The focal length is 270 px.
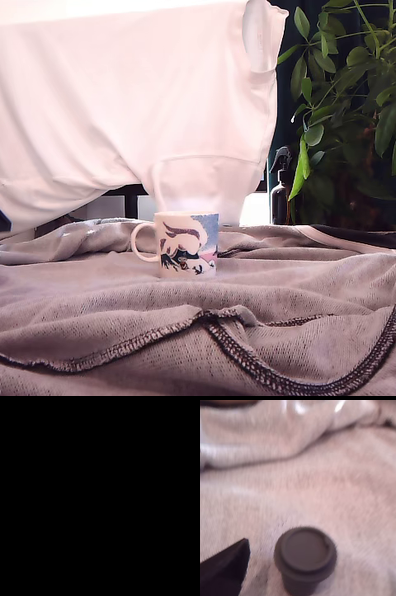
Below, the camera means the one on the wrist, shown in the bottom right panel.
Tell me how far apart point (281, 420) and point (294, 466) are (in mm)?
58

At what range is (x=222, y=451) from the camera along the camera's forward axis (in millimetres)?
259

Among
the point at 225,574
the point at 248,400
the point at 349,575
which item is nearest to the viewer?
the point at 225,574

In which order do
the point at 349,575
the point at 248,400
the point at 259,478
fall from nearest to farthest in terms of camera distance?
1. the point at 349,575
2. the point at 259,478
3. the point at 248,400

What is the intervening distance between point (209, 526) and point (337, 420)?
0.581 feet

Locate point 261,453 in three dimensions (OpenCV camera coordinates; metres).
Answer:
(-0.036, -0.044, 0.273)

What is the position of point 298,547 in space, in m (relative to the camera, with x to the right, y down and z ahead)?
(0.001, 0.027, 0.152)

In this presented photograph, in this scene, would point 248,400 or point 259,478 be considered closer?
point 259,478

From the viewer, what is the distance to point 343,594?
175 millimetres

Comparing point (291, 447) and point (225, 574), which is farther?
point (291, 447)

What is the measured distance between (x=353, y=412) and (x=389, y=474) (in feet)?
0.288

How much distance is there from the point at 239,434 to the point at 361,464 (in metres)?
0.134

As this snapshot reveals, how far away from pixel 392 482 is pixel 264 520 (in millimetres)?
129

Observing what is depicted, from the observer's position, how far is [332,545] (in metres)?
0.154

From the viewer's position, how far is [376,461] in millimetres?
285

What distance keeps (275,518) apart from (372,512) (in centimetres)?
8.1

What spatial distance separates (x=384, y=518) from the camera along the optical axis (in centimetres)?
22.5

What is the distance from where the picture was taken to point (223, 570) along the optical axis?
0.358 ft

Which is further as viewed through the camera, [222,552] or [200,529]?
[200,529]

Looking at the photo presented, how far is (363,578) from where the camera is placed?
0.601 ft

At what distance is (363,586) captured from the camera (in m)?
0.179

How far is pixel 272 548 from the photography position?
0.652 ft

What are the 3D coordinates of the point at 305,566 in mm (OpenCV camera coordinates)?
(4, 35, 143)
